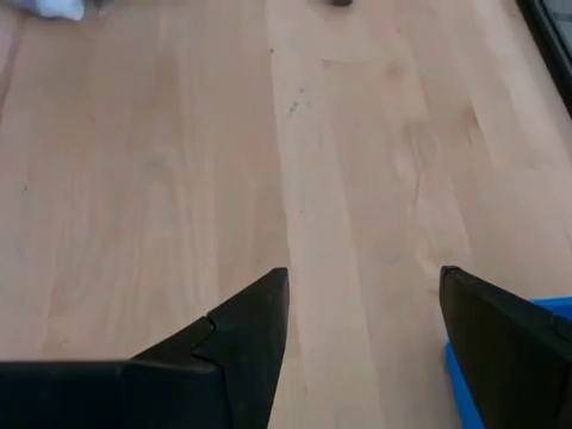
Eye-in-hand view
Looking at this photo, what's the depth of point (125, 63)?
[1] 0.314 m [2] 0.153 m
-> [1]
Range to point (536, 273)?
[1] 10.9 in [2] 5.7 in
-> [1]
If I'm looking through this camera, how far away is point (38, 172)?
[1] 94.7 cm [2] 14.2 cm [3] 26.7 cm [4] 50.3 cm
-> [3]
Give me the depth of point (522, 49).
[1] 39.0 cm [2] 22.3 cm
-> [1]
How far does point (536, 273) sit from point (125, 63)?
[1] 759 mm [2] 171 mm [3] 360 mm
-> [3]
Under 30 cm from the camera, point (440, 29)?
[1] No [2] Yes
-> [1]
